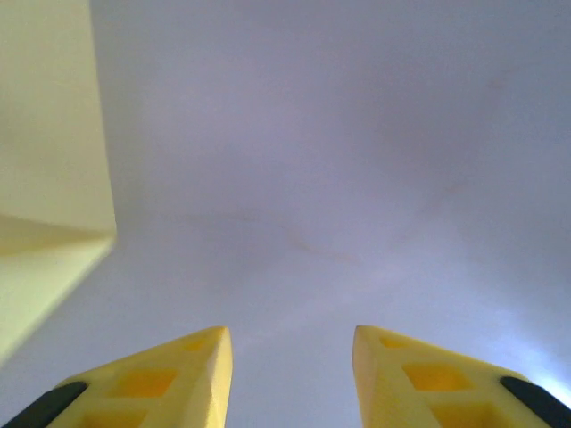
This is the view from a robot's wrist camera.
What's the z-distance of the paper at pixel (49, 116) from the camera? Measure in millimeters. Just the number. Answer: 112
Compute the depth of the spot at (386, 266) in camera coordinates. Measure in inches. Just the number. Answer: 5.9
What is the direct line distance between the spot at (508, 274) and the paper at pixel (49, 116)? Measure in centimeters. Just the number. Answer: 20.0
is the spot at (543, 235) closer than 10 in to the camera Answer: yes
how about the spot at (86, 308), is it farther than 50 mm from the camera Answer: yes
